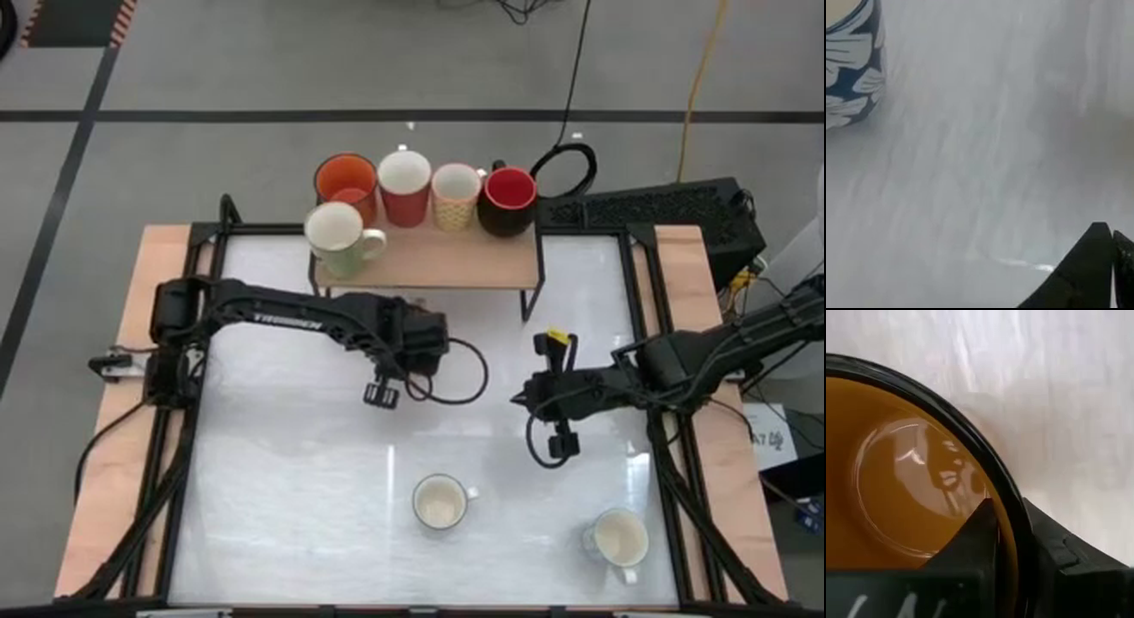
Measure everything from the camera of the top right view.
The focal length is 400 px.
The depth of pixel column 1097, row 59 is three hundred thirty-one millimetres.
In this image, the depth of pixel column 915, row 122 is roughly three hundred one millimetres.
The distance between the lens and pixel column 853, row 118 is two hundred eighty-three millimetres.
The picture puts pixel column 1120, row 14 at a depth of three hundred fifty-two millimetres.
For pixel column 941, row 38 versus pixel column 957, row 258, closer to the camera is pixel column 957, row 258.
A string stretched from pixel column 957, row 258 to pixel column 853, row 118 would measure one hundred thirteen millimetres.
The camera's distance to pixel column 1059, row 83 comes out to three hundred twenty millimetres.
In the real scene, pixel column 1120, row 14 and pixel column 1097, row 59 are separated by sixty millimetres, point to point.
